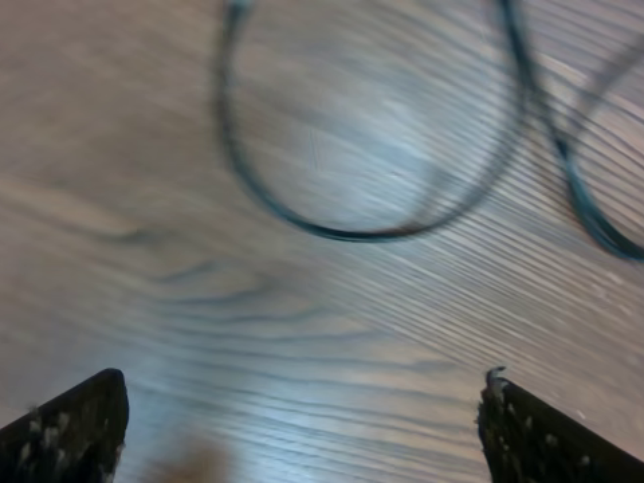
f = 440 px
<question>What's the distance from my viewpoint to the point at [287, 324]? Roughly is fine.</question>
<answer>23 centimetres from the camera.</answer>
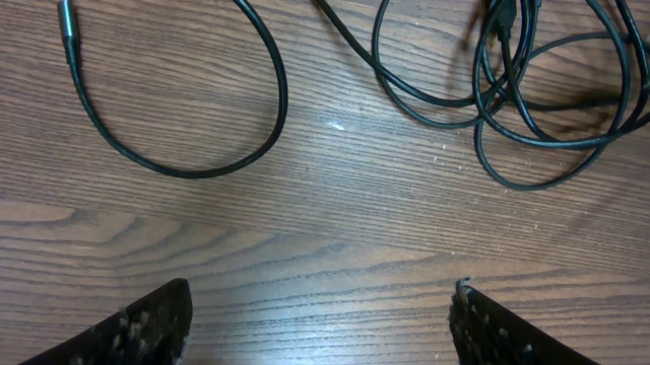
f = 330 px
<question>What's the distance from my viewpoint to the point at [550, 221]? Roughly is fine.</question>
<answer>25 centimetres from the camera.</answer>
